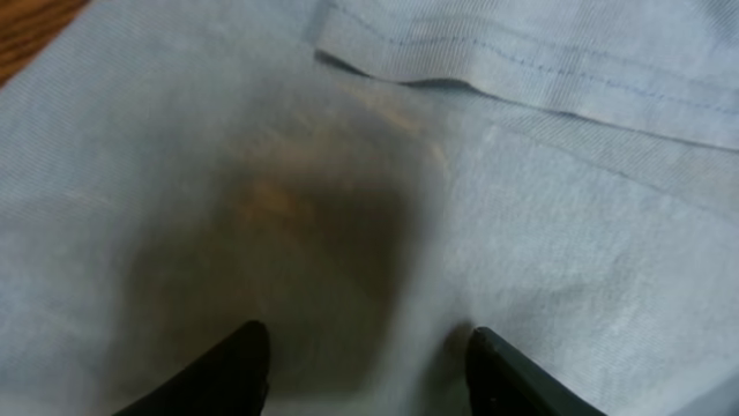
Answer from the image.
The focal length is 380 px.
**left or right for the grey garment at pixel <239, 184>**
left

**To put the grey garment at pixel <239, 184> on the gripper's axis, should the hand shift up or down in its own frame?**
up

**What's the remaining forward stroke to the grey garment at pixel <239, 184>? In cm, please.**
1.5 cm

